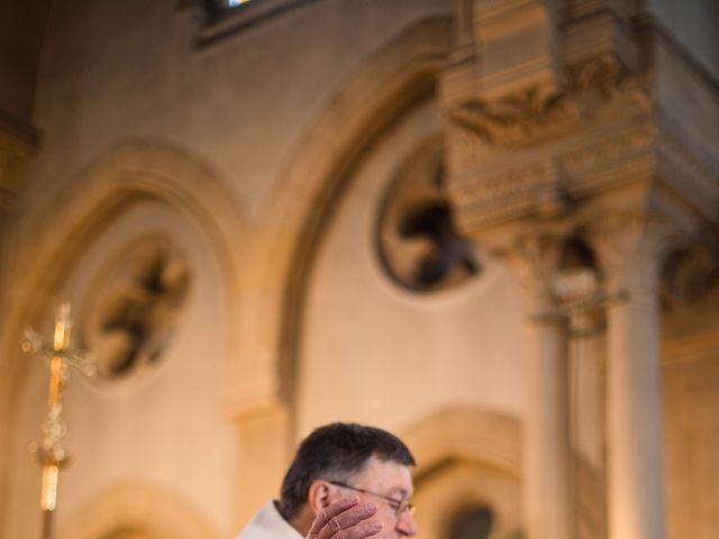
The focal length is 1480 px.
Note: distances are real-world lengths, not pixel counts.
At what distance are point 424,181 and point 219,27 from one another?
2.77 metres

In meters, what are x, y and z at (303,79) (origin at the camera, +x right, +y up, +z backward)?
(-0.44, 1.51, -11.79)

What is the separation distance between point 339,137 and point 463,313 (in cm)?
196

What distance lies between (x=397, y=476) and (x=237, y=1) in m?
10.1

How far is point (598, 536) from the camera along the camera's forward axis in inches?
348

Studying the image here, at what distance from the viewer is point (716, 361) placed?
885cm

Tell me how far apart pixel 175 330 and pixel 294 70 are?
244 centimetres

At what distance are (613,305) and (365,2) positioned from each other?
4.27 m

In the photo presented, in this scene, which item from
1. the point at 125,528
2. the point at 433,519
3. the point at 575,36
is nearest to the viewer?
the point at 575,36

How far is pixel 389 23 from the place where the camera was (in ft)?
37.0

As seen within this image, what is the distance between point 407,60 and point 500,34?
288 cm

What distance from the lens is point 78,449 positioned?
12797 millimetres

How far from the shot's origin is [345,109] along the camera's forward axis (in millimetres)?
11383

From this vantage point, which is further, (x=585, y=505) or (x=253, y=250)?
(x=253, y=250)

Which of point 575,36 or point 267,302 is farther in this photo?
point 267,302

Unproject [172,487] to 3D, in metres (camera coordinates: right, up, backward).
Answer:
(-1.50, -1.76, -11.91)

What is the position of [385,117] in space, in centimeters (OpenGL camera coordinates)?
(20, 116, -1130)

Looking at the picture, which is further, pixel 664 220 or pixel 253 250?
pixel 253 250

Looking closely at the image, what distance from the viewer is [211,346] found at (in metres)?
12.0

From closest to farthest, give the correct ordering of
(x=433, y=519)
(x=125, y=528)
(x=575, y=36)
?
1. (x=575, y=36)
2. (x=433, y=519)
3. (x=125, y=528)

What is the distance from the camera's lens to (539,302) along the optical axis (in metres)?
8.55

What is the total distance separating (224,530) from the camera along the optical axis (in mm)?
11297

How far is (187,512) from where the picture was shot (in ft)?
38.2
